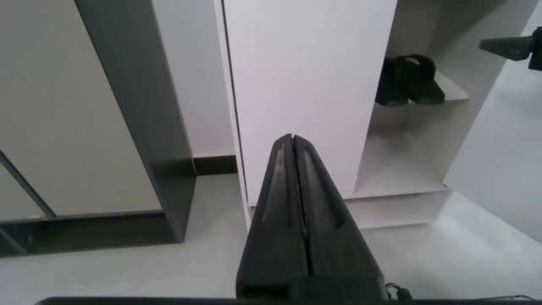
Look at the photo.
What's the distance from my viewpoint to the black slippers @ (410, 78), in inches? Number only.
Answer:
20.7
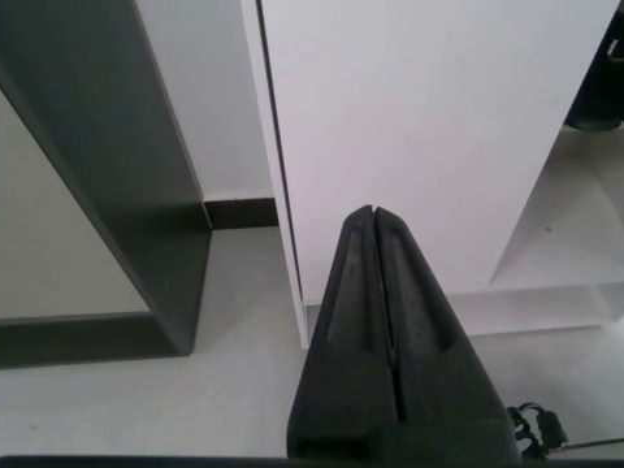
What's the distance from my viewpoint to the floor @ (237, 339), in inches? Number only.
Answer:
23.9
